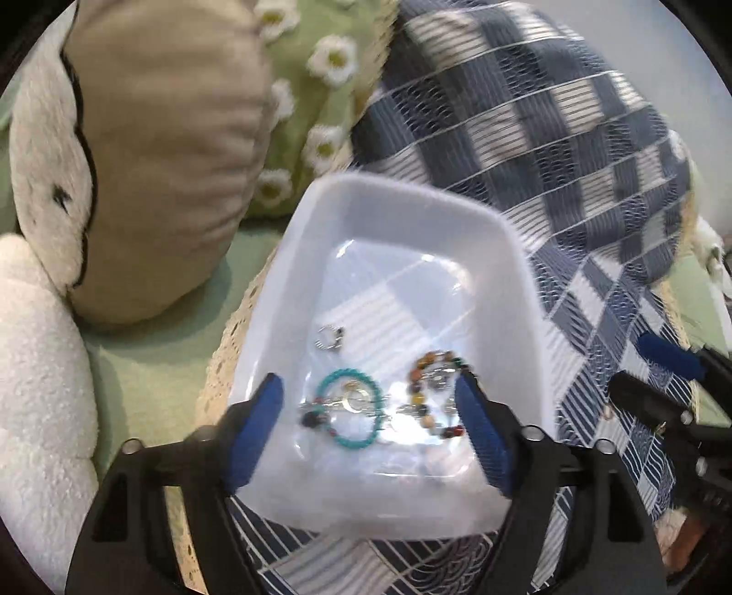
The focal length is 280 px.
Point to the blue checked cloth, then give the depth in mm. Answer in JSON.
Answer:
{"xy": [571, 151], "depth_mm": 274}

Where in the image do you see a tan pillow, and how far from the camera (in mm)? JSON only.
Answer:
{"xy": [160, 137], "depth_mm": 90}

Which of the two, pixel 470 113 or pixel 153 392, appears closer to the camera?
pixel 153 392

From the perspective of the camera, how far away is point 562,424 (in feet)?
0.729

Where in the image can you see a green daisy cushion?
[320,60]

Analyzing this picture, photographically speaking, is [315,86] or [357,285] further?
[357,285]

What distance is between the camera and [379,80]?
25.5cm

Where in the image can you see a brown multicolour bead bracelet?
(435, 398)

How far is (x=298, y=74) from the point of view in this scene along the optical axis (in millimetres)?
170

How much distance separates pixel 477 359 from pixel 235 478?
234 mm

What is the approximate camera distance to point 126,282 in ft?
0.448

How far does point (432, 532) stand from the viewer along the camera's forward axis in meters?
0.112

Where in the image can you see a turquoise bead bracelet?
(354, 414)

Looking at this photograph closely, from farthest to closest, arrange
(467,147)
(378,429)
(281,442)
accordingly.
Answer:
1. (467,147)
2. (378,429)
3. (281,442)

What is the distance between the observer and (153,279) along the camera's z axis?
0.485ft

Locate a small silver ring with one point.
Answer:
(330, 338)

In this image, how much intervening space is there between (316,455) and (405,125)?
35.8 centimetres

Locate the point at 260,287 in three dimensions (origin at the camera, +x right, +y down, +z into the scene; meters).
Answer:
(-0.082, -0.013, 0.208)

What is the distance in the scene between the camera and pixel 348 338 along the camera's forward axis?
0.240 meters

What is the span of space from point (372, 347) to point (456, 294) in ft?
0.363

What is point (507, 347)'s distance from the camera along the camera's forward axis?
21.9 centimetres

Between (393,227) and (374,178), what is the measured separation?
0.056 m

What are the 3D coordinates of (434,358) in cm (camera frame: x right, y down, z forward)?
(6.0, 4.7, 23.9)
